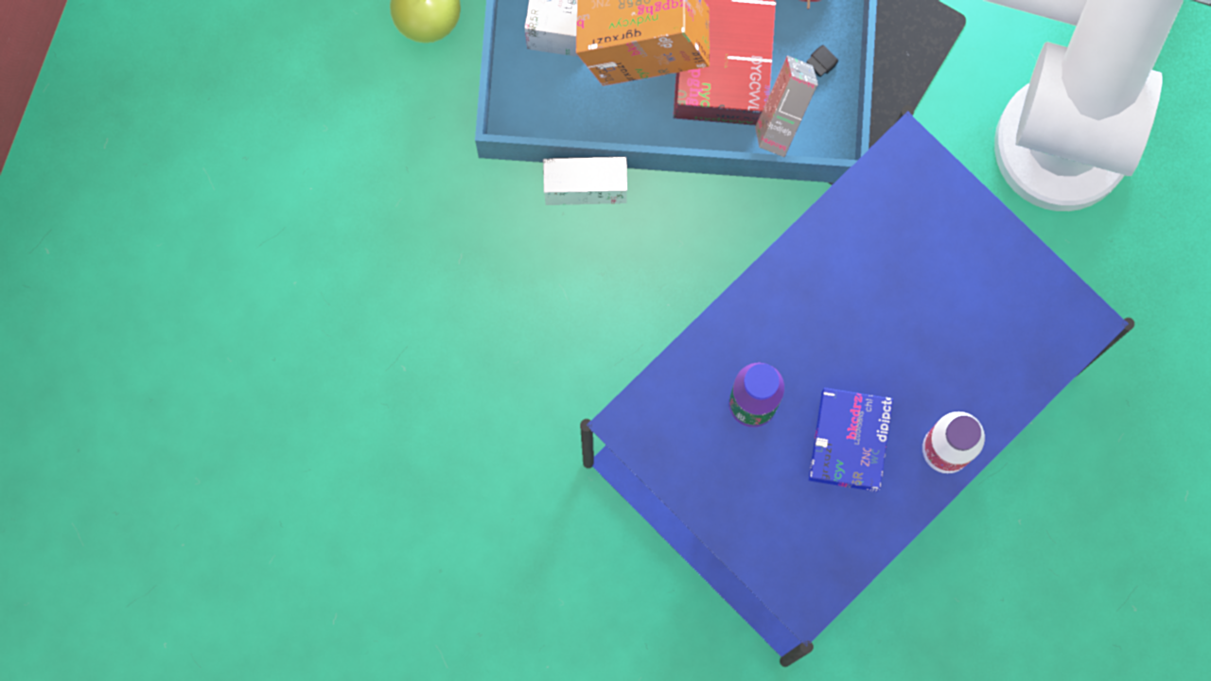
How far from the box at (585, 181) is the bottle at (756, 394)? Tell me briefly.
The Euclidean distance from the bottle at (756, 394) to the box at (585, 181) measures 0.47 m.
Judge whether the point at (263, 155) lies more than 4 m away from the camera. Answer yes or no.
No
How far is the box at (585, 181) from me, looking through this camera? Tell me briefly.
The box at (585, 181) is at a depth of 2.59 m.
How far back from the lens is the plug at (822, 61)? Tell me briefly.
The plug at (822, 61) is at a depth of 2.65 m.
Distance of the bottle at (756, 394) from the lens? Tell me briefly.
Measured from the camera, the bottle at (756, 394) is 2.19 m away.
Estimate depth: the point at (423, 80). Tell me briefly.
The depth of the point at (423, 80) is 2.67 m.
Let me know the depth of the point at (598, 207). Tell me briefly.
The range from the camera to the point at (598, 207) is 2.65 m.
